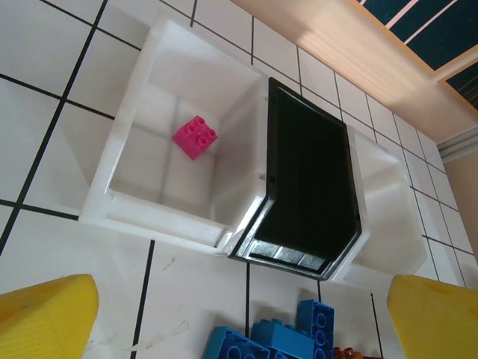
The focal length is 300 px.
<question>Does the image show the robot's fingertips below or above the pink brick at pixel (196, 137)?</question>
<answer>Below</answer>
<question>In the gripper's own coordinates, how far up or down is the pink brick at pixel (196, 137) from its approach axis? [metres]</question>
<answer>down by 0.021</answer>
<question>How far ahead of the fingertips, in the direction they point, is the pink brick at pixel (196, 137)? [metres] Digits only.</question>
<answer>0.216</answer>
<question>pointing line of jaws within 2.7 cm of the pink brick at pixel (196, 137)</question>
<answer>No</answer>
